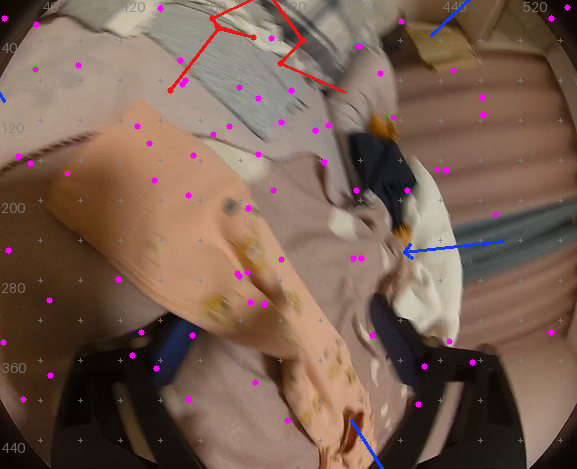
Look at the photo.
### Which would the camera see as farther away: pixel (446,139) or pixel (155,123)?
Pixel (446,139) sits farther back.

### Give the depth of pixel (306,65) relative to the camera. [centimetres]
32.3 centimetres from the camera.

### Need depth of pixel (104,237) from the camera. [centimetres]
Depth: 6.8 centimetres.

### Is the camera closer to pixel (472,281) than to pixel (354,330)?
nope

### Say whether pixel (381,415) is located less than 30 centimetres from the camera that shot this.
nope

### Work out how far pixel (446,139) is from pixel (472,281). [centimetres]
84.6 centimetres or so.

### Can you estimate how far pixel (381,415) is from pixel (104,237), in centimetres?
I'd say 68.0 centimetres.

